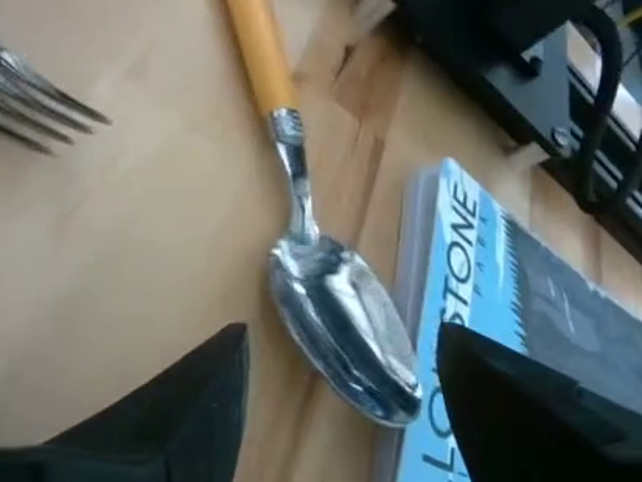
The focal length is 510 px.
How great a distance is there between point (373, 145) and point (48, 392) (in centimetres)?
13.9

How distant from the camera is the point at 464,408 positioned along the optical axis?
0.091 meters

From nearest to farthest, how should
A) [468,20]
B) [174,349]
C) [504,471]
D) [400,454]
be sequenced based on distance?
[504,471]
[174,349]
[400,454]
[468,20]

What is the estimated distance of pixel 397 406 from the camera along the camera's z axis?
0.430ft

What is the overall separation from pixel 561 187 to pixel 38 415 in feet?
0.902

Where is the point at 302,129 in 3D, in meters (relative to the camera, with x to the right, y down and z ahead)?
(-0.006, -0.035, 0.158)

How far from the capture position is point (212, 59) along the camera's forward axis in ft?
0.518

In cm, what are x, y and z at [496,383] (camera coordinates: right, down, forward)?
(2.7, 2.2, 7.8)

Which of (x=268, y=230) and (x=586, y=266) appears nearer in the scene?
(x=268, y=230)

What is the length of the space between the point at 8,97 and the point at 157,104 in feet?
0.123

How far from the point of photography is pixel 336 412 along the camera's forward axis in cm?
14.1

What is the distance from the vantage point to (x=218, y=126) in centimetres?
15.0

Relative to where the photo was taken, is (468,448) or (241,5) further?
(241,5)

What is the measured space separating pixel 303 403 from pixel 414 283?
0.057 meters

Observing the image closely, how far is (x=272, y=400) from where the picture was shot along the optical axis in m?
0.130

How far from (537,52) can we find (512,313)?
134mm

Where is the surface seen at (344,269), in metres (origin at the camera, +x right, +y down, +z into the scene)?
(0.006, 0.008, 0.138)

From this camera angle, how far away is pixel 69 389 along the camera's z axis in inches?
3.98

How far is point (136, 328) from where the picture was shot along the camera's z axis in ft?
0.375

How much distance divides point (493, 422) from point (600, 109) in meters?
0.209

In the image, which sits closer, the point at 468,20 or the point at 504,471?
the point at 504,471

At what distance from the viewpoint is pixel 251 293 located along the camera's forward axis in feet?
0.450

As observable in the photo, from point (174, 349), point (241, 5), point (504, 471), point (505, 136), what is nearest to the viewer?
point (504, 471)
